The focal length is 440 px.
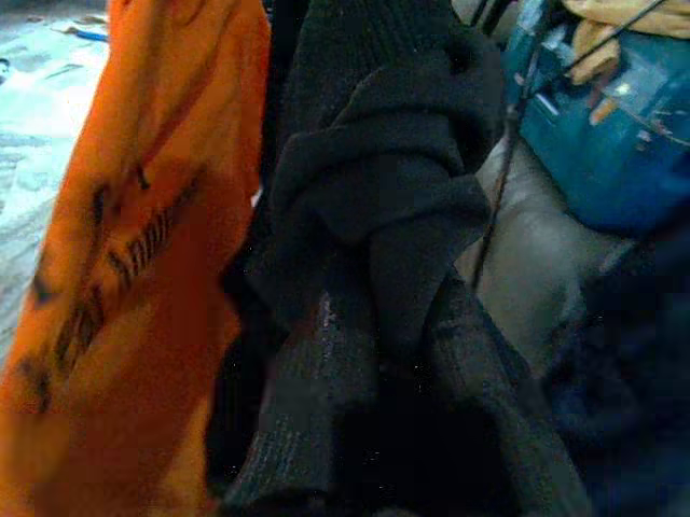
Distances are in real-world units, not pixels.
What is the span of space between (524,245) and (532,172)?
0.159 metres

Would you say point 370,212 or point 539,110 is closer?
point 370,212

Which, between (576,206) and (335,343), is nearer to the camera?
(335,343)

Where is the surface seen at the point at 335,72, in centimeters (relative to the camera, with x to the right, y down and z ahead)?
(-0.2, -4.1, 10.0)

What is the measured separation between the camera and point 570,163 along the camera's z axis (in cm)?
72.8

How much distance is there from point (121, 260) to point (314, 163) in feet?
0.519

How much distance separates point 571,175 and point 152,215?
694 millimetres

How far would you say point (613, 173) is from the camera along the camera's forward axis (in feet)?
2.081

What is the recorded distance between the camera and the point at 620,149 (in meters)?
0.625

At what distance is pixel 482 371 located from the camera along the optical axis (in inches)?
2.39

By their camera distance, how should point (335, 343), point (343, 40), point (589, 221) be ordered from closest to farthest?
point (335, 343)
point (343, 40)
point (589, 221)

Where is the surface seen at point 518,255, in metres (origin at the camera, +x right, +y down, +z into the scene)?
(0.293, 0.004, 0.741)

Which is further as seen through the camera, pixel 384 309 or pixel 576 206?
pixel 576 206

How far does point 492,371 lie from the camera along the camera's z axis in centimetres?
6.1

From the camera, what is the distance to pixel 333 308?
0.215 ft

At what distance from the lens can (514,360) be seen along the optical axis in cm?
6.4

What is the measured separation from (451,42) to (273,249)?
0.057 metres

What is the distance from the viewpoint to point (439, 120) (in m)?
0.083

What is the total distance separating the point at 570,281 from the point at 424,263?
663mm

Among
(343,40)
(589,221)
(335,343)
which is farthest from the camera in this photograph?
(589,221)

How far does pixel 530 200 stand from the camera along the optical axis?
2.481ft

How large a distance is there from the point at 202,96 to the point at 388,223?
0.684 feet

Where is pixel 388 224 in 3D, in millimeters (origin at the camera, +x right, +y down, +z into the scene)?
(7, -5, 73)
